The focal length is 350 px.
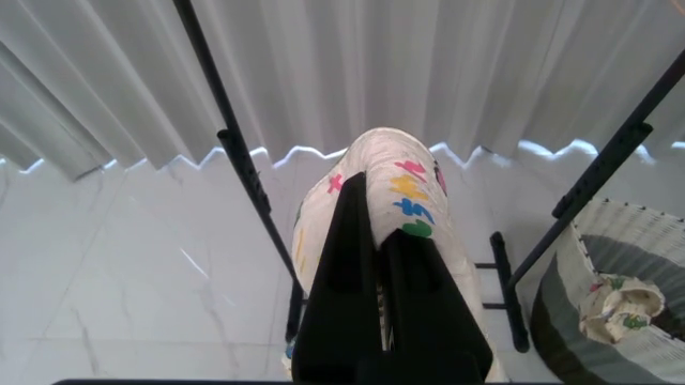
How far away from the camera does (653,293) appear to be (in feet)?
2.012

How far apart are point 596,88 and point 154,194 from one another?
182.4cm

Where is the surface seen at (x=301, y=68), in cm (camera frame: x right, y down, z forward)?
(-13.7, -46.3, 124.9)

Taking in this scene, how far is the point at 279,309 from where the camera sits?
1.223m

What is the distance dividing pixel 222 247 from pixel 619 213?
1.295 m

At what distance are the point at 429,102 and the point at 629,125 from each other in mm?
781

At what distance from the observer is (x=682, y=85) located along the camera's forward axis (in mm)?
1229

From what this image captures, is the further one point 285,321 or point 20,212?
point 20,212

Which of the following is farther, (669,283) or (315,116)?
(315,116)

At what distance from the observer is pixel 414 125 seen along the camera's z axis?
1442mm

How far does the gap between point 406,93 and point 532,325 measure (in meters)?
0.905

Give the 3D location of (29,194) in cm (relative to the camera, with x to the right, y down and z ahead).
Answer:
(-142.7, -1.6, 158.9)

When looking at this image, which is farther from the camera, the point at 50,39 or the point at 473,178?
the point at 473,178

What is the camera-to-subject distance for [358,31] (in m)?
1.114

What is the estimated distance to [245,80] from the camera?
1.271 meters

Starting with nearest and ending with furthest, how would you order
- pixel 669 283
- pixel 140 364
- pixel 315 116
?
pixel 669 283, pixel 140 364, pixel 315 116

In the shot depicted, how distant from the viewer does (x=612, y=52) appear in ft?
3.687

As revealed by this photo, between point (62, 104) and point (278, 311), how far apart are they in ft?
3.812

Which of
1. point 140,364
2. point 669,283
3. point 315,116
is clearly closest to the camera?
point 669,283

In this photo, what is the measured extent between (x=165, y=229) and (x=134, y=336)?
42.6 cm

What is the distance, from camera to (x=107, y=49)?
1.177 metres

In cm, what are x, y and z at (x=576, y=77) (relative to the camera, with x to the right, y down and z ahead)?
(83.5, -42.3, 120.9)

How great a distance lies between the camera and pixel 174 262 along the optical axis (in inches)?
53.59
